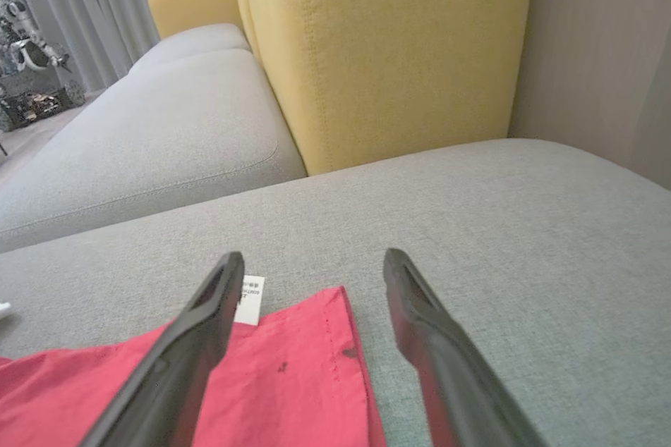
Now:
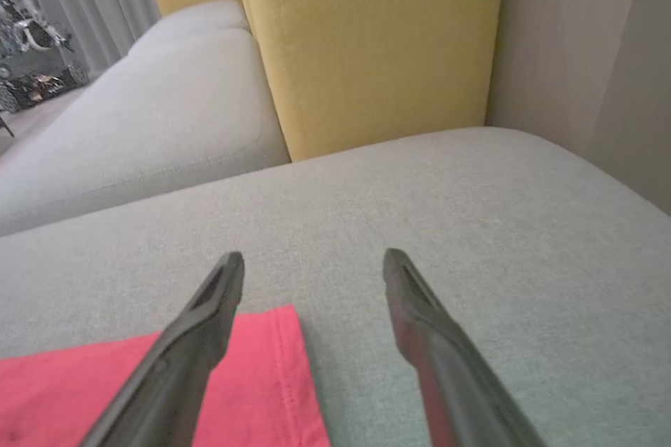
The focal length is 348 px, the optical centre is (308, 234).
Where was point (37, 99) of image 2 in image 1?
[32, 118]
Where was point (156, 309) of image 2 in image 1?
hidden
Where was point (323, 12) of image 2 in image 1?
[355, 19]
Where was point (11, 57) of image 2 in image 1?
[7, 76]
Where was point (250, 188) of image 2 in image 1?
[283, 199]
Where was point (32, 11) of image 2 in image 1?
[30, 31]
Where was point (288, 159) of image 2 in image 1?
[306, 173]
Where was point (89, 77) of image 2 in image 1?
[86, 97]
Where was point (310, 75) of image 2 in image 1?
[337, 84]
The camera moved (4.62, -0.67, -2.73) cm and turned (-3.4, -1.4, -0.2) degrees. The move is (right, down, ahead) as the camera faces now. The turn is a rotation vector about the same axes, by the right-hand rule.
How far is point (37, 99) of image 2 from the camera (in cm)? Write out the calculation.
Same point in image 1: (32, 118)
Lens distortion: too large to triangulate
Depth ≈ 268.8 cm
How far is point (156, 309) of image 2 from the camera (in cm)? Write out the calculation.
Same point in image 1: hidden, so can't triangulate
Depth ≈ 25.4 cm
